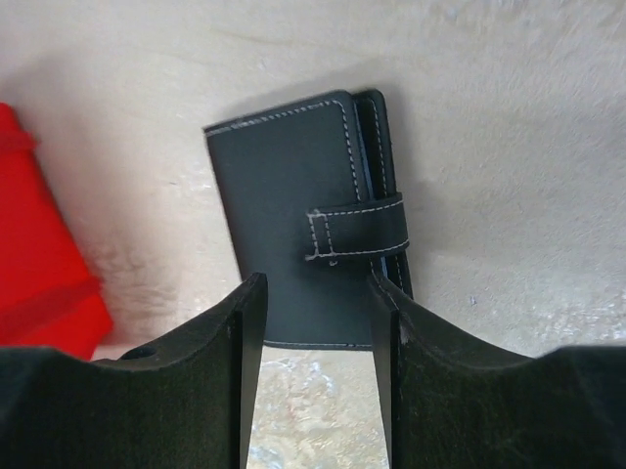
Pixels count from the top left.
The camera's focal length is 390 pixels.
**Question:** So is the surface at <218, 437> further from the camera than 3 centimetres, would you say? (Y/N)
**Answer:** Y

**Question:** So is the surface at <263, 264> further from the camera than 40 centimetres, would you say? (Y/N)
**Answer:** N

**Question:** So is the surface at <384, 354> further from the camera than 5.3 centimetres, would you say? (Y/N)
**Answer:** Y

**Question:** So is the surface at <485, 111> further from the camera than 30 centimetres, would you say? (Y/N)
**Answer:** N

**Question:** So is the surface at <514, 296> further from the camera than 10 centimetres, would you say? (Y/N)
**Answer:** Y

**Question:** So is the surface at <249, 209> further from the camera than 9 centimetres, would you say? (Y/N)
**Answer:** Y

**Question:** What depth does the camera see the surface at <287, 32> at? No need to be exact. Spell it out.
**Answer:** sixteen centimetres

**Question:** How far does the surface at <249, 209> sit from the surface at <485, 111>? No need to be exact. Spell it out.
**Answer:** ten centimetres

